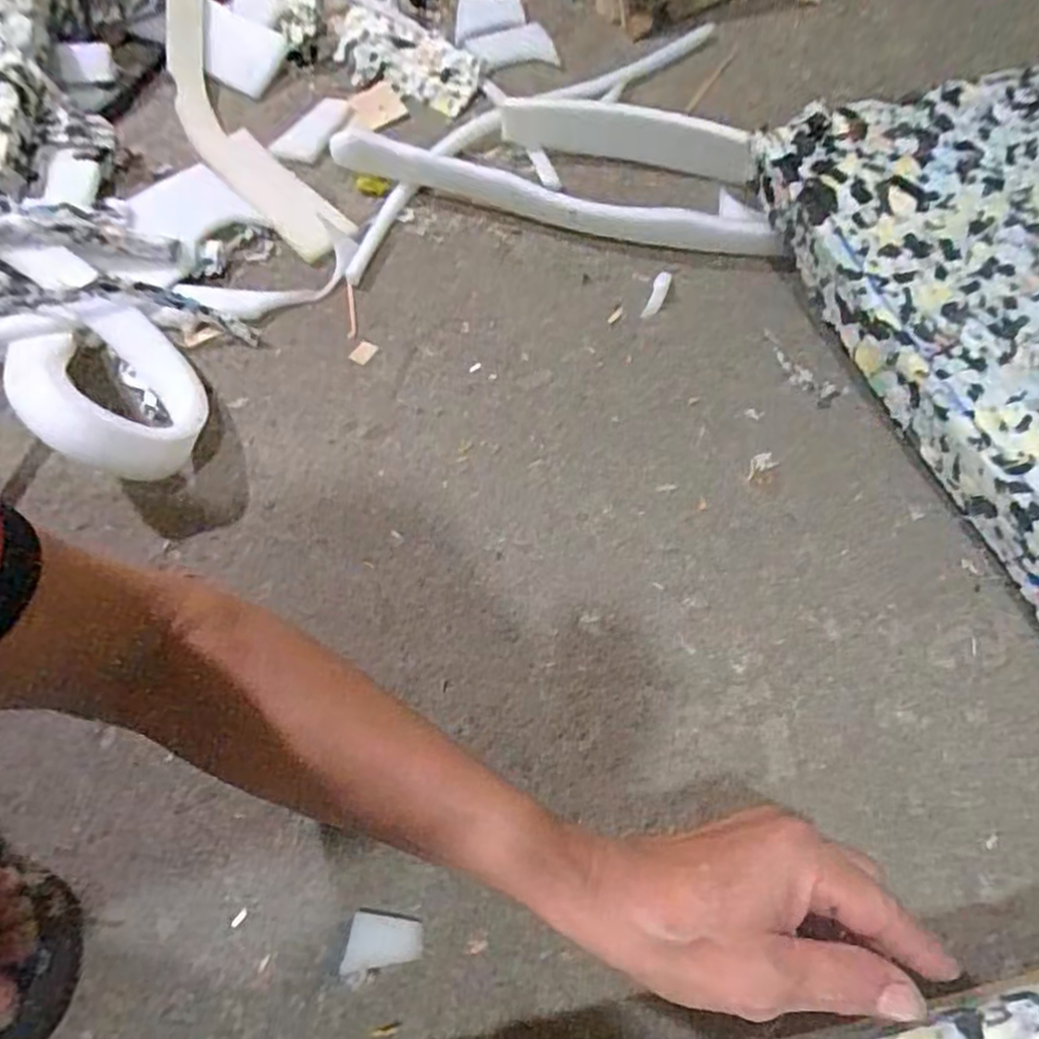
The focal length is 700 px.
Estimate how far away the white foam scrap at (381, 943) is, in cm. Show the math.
Edges: (344, 946), (423, 946)
True size ≈ 4.4 cm
Apparent size = 423 − 344 = 79 px
Distance = focal length × true size / apparent size = 700 × 4.4 / 79 = 39.0 cm
